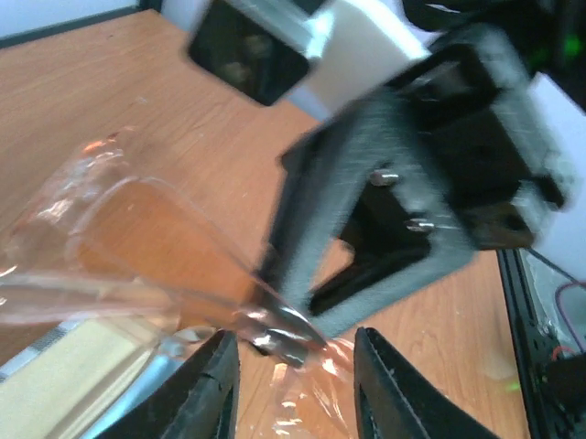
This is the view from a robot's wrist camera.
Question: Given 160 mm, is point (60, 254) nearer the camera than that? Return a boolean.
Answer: false

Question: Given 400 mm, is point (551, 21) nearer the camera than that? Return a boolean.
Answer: true

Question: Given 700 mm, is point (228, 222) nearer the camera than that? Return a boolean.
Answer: true

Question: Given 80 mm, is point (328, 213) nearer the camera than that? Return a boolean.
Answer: false

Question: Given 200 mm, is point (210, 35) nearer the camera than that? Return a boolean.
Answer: true

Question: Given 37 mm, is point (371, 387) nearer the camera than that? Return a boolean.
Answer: false

